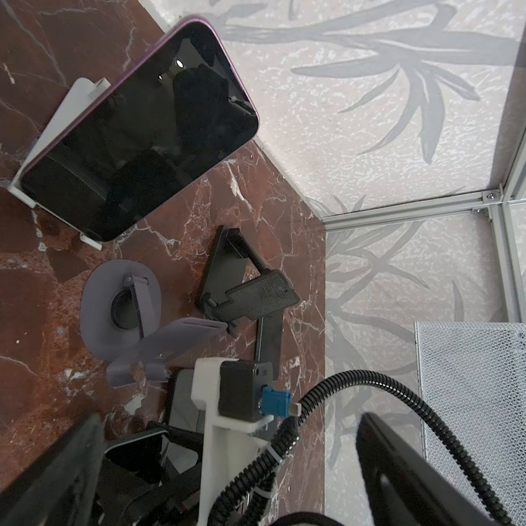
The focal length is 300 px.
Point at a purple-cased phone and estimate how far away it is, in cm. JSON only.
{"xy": [175, 115], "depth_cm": 17.2}
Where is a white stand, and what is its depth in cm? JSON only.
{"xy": [84, 92], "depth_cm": 23.8}
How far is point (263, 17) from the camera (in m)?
0.36
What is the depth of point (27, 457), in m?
0.20
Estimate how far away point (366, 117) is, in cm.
49.1
